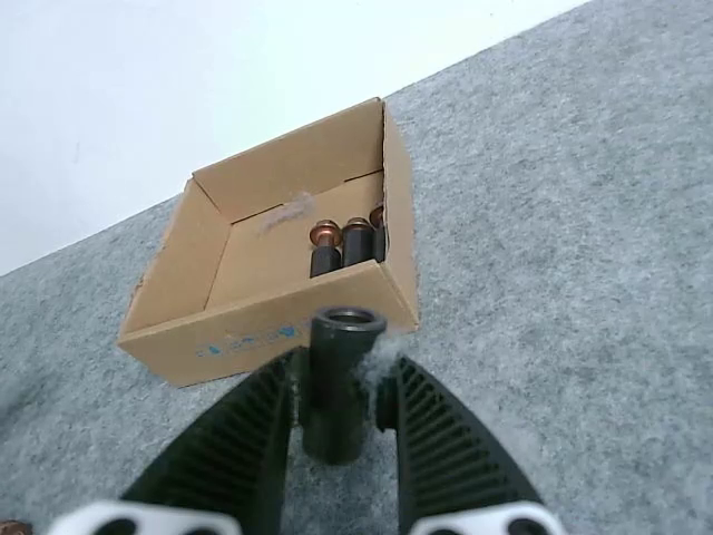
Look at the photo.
[request] Could you tell me how far apart point (x=378, y=453) and point (x=598, y=77) really are? Measure in centimetres.
[reply] About 25.5 cm apart.
[request] how much farther is point (x=557, y=17) compared to point (x=378, y=453)
Measure in centimetres.
[reply] Around 17.7 cm deeper.
[request] How far away from the viewer does point (x=108, y=207) sit? Measure in centimetres.
[reply] Depth: 48.0 cm.
